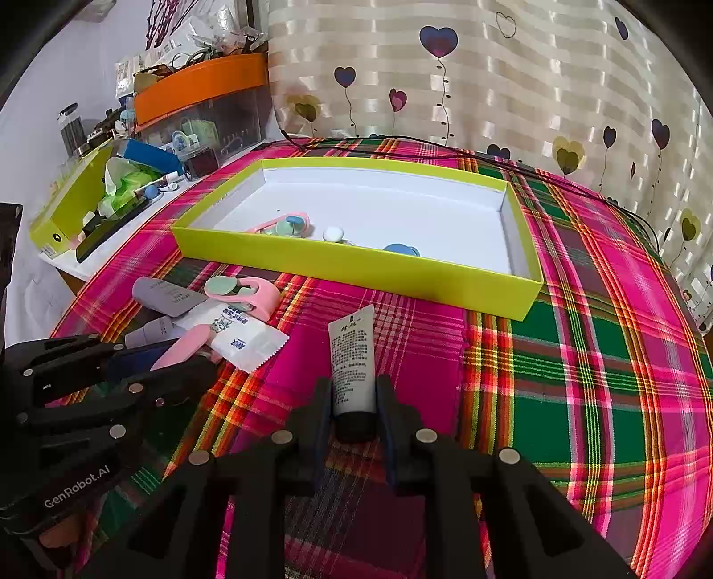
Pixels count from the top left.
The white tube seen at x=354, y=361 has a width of 2.1 centimeters.
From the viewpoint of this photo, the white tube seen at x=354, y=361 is 12.4 centimeters away.
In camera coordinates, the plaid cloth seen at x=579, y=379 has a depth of 12.0 centimeters.
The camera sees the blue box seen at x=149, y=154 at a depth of 33.9 centimeters.
